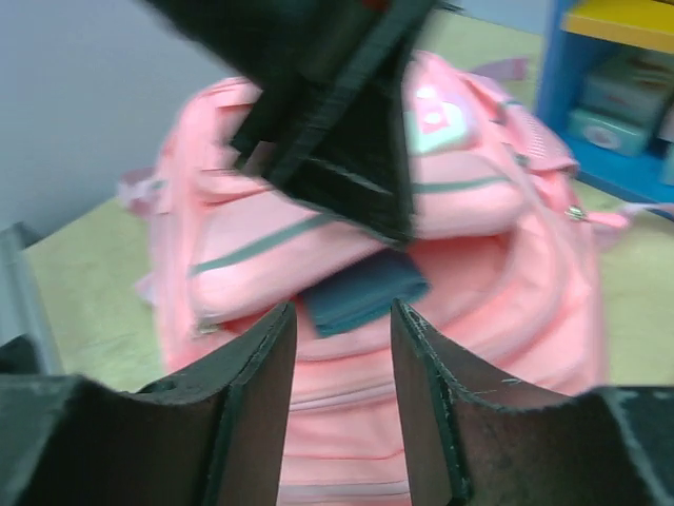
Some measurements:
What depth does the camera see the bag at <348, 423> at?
235 mm.

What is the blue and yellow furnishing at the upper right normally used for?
It is normally used for storing or displaying items.

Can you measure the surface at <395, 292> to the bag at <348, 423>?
79 mm.

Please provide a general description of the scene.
A soft pink bag lies open on a light greenish-beige surface, with a dark item visible inside it. Black gripper parts extend into the view from the top and bottom of the photo.

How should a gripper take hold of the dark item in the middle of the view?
It should reach in carefully and grasp the item gently by its sides, without catching the soft fabric around it.

